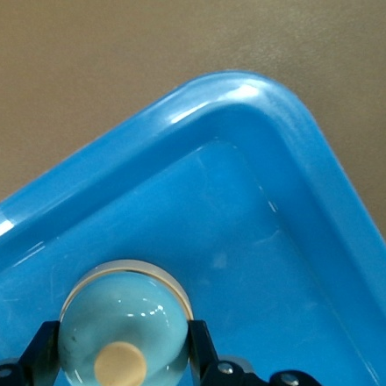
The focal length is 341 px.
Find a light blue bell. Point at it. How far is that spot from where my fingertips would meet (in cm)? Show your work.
Where the fingertips would meet: pixel (123, 335), depth ≈ 16.4 cm
Light blue bell: pixel (122, 347), depth ≈ 12.7 cm
Forward = object depth - fingertip depth = 12.7 - 16.4 = -3.7 cm
Right of the fingertips ≈ 0.2 cm
Down from the fingertips ≈ -0.9 cm
Distance = √(forward² + right² + down²) = √((-3.7)² + 0.2² + (-0.9)²) = 3.8 cm
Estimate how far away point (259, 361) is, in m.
0.173
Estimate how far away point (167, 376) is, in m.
0.136
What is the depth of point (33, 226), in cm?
14.2
